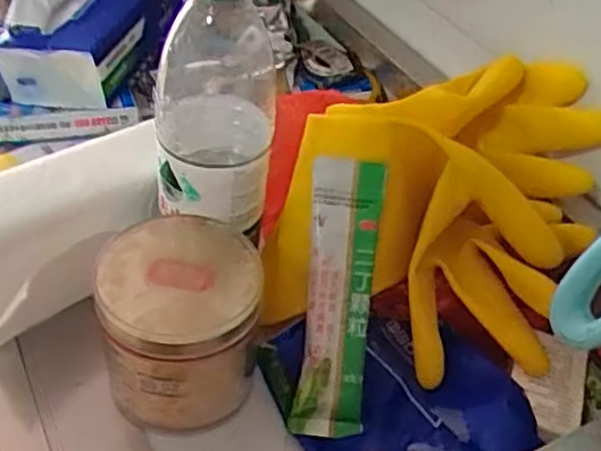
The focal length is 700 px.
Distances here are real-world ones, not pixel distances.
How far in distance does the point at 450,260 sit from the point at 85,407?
0.228 meters

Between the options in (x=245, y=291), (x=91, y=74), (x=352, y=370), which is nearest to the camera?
(x=245, y=291)

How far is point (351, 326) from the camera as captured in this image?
391 mm

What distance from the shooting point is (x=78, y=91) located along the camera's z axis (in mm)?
533

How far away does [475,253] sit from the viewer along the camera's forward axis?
419mm

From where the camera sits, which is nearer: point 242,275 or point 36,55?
point 242,275

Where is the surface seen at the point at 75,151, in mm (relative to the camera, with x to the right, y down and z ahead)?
(-137, -45, 427)

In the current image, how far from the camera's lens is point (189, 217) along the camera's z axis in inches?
15.20

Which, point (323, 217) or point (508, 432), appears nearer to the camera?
point (508, 432)

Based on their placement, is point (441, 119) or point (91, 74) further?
point (91, 74)

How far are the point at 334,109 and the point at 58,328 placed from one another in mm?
211

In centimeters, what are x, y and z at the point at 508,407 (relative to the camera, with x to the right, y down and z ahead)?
(10.4, 9.1, 35.2)

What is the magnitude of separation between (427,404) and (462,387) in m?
0.021

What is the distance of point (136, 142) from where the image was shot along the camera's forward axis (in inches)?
17.04

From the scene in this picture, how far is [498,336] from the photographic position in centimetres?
39.3

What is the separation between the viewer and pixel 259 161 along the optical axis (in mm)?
374

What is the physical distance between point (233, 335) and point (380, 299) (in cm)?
11.1

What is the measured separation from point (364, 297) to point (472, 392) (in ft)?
0.250

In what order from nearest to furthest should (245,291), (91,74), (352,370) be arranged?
(245,291) < (352,370) < (91,74)

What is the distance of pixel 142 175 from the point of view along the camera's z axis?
416mm

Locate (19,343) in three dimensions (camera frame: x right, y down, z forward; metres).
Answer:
(-0.167, 0.070, 0.415)

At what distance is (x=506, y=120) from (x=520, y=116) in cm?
1.0

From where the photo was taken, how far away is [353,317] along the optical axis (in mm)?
391
